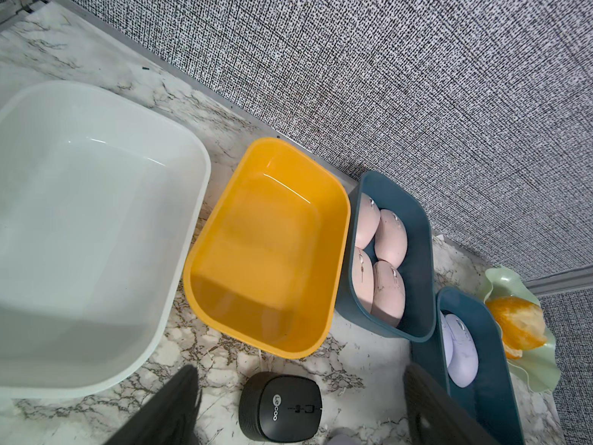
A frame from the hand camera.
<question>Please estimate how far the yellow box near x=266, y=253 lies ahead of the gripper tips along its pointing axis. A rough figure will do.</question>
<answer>~23 centimeters.</answer>
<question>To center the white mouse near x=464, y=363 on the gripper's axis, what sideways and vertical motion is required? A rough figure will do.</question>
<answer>Right by 26 centimeters / down by 27 centimeters.</answer>
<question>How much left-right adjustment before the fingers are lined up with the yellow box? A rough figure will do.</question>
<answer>Left by 4 centimeters.</answer>
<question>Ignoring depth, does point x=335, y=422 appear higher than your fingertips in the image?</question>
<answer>No.</answer>
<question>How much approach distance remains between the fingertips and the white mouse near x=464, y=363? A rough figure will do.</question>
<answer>~21 centimeters.</answer>
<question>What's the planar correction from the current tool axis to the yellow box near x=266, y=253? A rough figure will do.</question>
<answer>Left by 4 centimeters / down by 9 centimeters.</answer>
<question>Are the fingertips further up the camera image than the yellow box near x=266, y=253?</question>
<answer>No.</answer>
